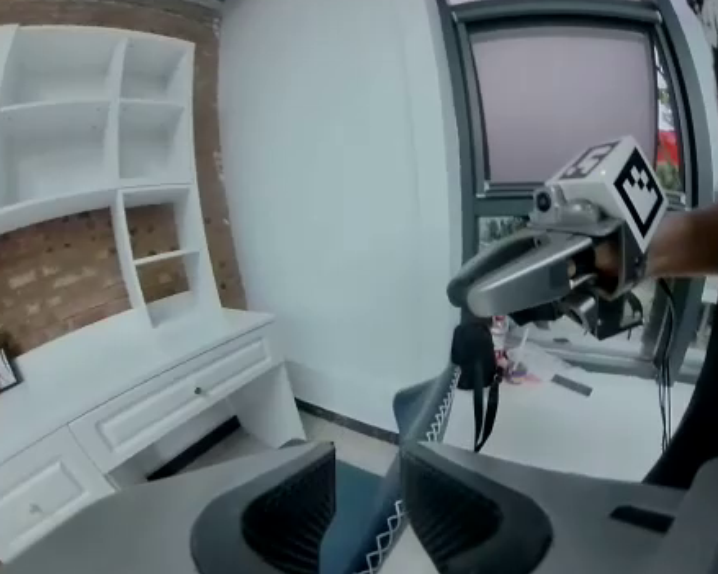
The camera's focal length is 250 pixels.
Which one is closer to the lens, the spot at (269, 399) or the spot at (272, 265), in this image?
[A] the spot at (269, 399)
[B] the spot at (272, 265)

[A] the spot at (269, 399)

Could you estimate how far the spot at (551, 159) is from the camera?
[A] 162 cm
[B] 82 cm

[B] 82 cm

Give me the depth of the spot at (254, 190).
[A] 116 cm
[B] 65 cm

[A] 116 cm

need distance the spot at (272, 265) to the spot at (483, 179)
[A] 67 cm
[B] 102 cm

[B] 102 cm

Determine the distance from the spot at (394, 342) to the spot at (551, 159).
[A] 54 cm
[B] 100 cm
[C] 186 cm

[B] 100 cm

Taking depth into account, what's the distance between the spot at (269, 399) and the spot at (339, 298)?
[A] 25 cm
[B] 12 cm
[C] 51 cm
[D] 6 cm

[C] 51 cm

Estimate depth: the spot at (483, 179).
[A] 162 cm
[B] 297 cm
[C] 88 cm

[C] 88 cm

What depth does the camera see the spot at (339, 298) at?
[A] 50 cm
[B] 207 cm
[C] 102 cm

[C] 102 cm

